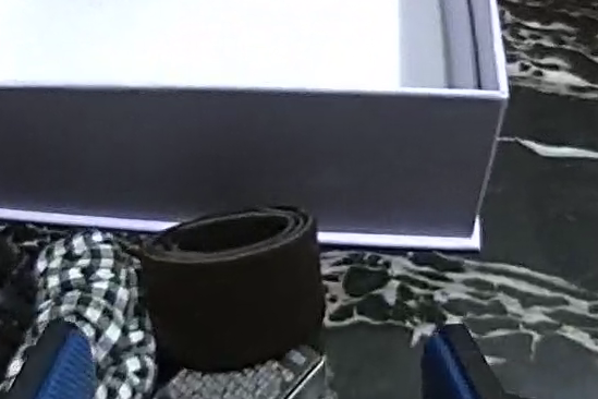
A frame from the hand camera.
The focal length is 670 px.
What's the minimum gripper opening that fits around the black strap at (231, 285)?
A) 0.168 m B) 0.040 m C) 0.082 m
B) 0.040 m
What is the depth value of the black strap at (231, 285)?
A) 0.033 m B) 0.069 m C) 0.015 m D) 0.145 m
D) 0.145 m
